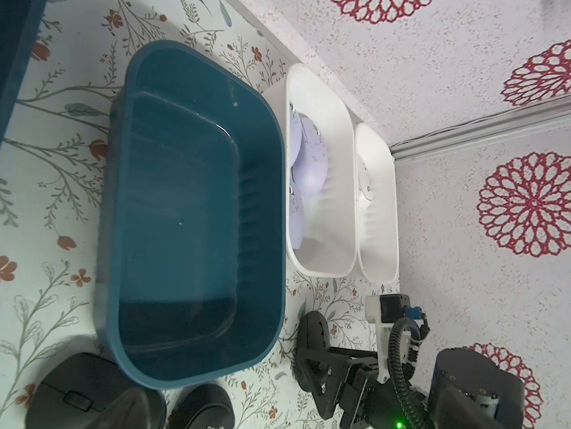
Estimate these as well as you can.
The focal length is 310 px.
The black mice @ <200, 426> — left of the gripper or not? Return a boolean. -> True
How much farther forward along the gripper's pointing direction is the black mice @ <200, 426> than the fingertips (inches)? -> 4.2 inches.
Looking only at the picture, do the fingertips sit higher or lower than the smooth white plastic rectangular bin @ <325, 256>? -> Lower.
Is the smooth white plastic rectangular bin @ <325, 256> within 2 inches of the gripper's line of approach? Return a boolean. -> False
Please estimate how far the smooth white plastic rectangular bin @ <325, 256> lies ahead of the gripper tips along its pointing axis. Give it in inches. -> 12.3 inches.
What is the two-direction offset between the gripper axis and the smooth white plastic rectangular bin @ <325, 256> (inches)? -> 1.6 inches right, 5.5 inches down.
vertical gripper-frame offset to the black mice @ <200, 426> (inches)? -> 7.0 inches down.
